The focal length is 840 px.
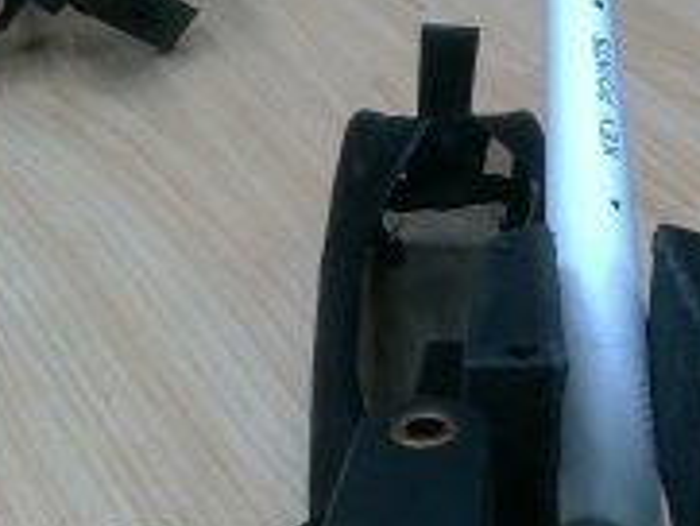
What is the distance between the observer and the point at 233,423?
26.8 centimetres

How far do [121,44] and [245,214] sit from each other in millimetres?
130

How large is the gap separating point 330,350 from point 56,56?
10.35 inches

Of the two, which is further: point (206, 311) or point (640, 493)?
point (206, 311)

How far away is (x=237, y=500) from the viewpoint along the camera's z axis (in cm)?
25.1

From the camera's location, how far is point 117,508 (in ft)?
0.826

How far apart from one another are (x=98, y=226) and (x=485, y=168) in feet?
0.469

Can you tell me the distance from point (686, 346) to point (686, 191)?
0.272 meters

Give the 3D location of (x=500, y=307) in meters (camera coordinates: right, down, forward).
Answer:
(0.016, 0.005, 0.085)

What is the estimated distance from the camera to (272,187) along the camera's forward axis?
1.115 feet

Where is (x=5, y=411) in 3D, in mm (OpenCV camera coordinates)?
(-101, 45, 276)

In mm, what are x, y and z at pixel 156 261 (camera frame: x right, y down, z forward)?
(-66, -1, 316)

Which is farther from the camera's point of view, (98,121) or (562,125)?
(98,121)

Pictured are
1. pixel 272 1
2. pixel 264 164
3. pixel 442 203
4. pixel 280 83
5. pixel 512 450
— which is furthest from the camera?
pixel 272 1

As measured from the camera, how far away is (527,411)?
0.248ft

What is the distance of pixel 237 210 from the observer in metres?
0.332

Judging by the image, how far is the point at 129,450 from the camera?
0.867 feet

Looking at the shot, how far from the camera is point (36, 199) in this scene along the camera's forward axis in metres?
0.341

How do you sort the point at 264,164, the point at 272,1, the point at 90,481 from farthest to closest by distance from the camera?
the point at 272,1 → the point at 264,164 → the point at 90,481

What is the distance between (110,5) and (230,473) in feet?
0.690

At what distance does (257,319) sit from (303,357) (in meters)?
0.023

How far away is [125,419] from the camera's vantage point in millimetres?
272

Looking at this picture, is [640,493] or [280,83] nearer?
[640,493]
